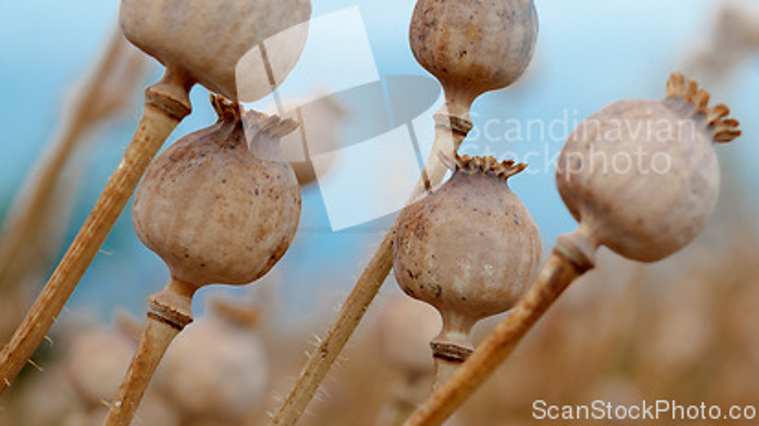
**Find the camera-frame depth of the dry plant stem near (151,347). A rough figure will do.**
The depth is 35 cm.

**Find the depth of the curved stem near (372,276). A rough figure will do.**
The depth is 38 cm.

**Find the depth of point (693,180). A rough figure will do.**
The depth is 33 cm.

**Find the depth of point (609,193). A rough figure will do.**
The depth is 33 cm.

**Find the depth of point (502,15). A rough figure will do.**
The depth is 39 cm.

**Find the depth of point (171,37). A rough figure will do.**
The depth is 34 cm.

